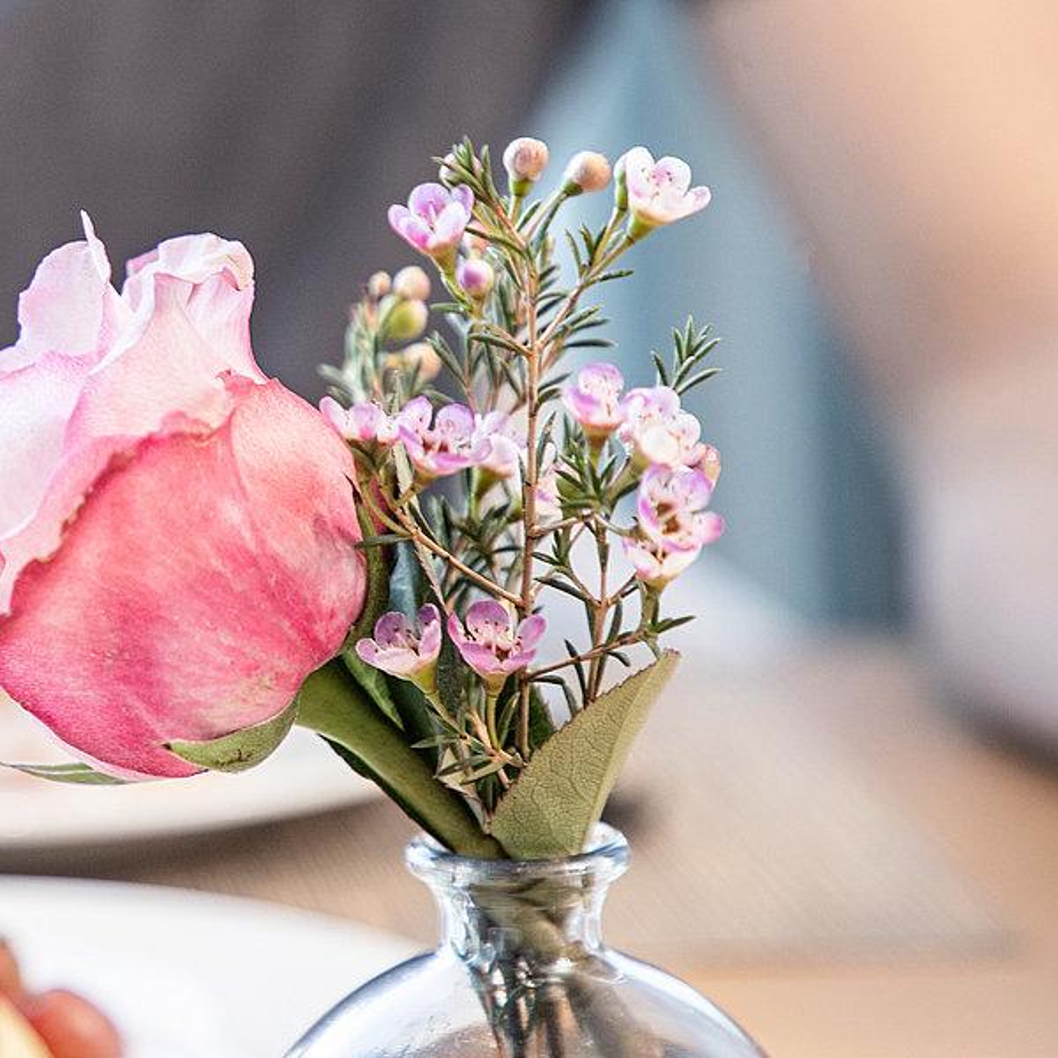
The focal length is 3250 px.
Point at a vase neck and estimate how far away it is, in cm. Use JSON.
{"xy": [522, 903], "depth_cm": 43.8}
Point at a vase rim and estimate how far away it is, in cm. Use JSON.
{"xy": [519, 870], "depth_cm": 43.4}
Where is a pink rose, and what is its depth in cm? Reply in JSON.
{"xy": [113, 512], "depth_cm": 39.2}
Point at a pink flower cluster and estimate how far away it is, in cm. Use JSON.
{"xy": [434, 434], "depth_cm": 41.6}
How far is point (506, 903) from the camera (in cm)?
43.8
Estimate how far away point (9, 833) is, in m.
0.799
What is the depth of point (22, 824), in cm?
80.1
